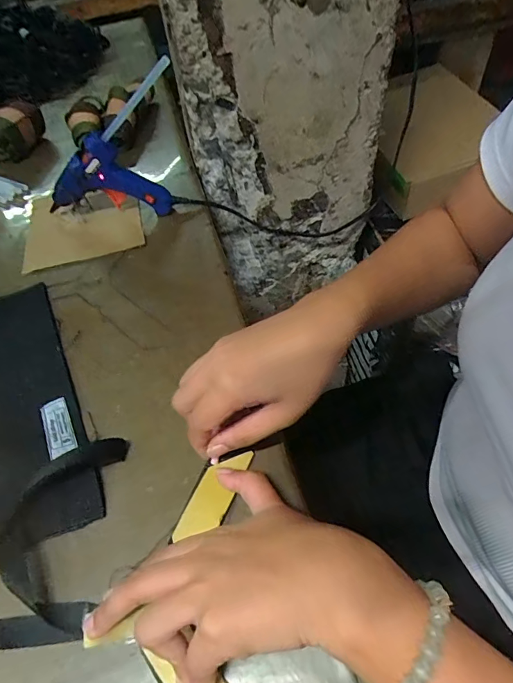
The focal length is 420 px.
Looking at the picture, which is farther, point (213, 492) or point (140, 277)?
point (140, 277)

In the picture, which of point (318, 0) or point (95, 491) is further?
point (318, 0)

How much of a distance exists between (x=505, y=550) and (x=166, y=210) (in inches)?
17.73

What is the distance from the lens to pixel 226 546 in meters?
0.225

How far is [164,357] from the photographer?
14.66 inches

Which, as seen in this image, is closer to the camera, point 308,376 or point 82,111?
point 308,376

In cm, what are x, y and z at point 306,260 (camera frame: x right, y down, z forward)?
(7.2, -11.5, 59.7)

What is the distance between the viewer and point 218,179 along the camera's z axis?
0.539 metres

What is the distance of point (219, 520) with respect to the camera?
28.0cm

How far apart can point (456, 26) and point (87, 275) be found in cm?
80.0

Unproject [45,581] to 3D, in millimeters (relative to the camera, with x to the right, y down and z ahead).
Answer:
(-135, 154, 268)

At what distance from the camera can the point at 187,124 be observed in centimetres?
48.4

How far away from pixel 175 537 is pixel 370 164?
445mm

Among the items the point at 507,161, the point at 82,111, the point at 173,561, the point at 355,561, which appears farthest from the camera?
the point at 82,111

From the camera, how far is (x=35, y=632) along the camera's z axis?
0.250 meters

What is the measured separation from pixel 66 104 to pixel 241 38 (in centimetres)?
50.3

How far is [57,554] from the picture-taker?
27.8 cm

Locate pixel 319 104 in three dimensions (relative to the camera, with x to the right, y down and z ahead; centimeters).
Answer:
(6.4, -24.0, 42.3)

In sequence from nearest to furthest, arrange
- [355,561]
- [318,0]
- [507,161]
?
1. [355,561]
2. [507,161]
3. [318,0]

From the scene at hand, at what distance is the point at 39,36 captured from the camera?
2.358 feet

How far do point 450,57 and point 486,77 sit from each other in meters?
0.136

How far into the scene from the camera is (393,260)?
1.057 ft

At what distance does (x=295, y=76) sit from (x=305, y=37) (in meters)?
0.031
